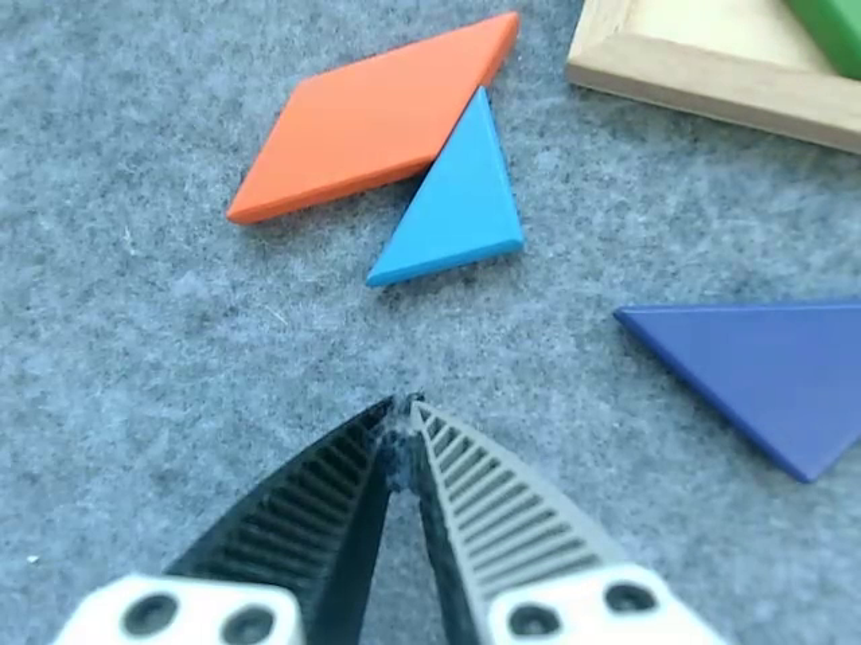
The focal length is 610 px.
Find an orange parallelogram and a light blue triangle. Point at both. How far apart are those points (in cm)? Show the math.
Orange parallelogram: pixel (366, 124), depth ≈ 13.0 cm
Light blue triangle: pixel (462, 221), depth ≈ 12.6 cm
Offset across the image ≈ 2.9 cm
Depth offset = 13.0 - 12.6 = 0.4 cm
Distance = √(offset across the image² + depth offset²) = √(2.9² + 0.4²) = 2.9 cm
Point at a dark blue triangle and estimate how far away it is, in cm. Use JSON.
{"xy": [775, 366], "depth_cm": 11.4}
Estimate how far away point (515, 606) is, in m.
0.072
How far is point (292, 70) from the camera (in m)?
0.142
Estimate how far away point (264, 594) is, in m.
0.074
